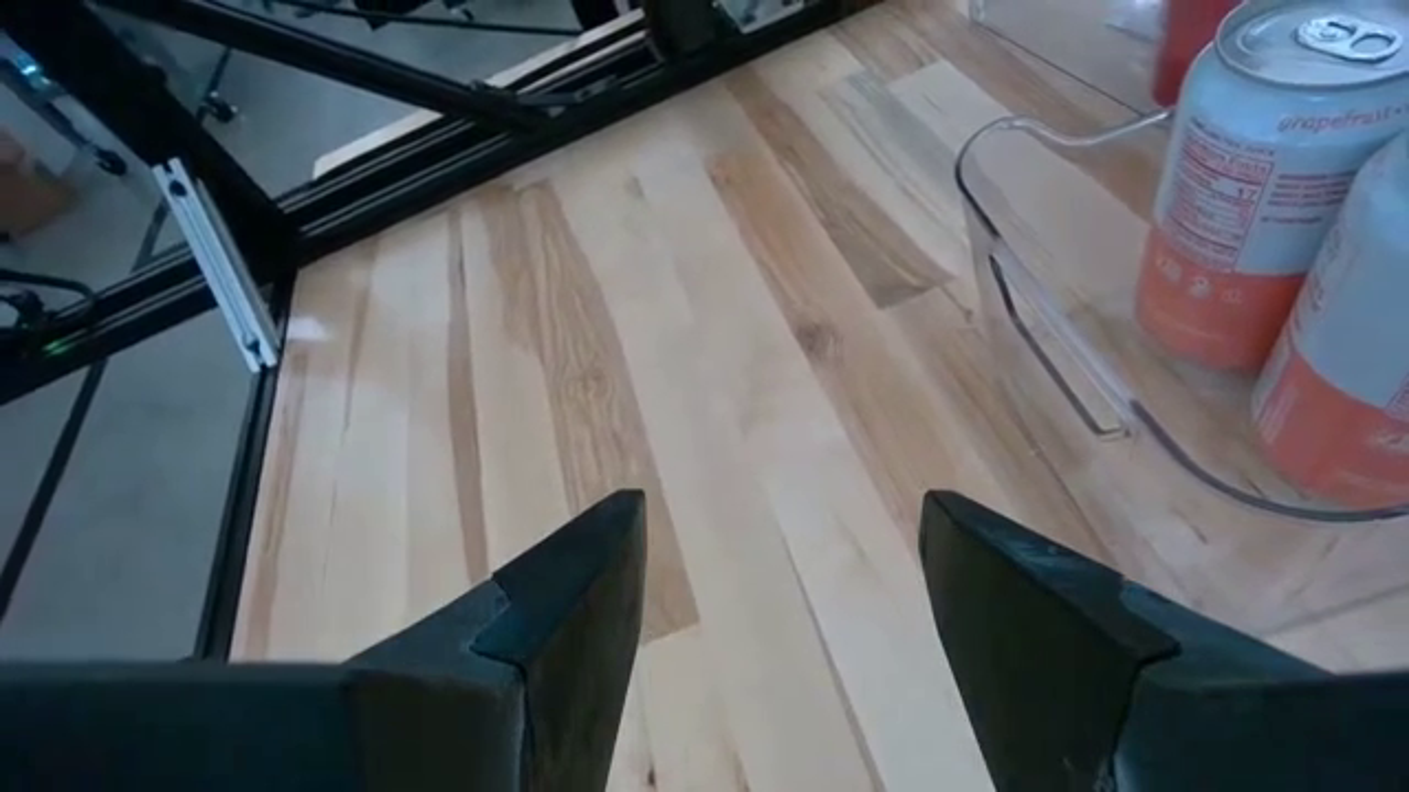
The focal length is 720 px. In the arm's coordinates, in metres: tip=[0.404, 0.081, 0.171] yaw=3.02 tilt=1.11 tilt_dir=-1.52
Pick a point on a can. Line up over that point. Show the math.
Can: at (1293, 102)
Going straight down, the gripper lands at: (915, 786)
Gap right in the picture ≈ 0.143 m
Gap up in the picture ≈ 0.135 m
Picture right, in the arm's axes = (cos(yaw), sin(yaw)) = (cos(3.02), sin(3.02)) = (-0.993, 0.121)
Picture up, in the arm's axes = (-sin(yaw), cos(yaw)) = (-0.121, -0.993)
Move = gap right × picture right + gap up × picture up = 0.143 × (-0.993, 0.121) + 0.135 × (-0.121, -0.993) = (-0.158, -0.117) m
Goal = tip + move = (0.404, 0.081) + (-0.158, -0.117) = (0.246, -0.036) m
Length of the move = √((-0.158)² + (-0.117)²) = 0.197 m
Lined up to begin with (within 0.02 m)? 0.197 ≥ 0.02, so no
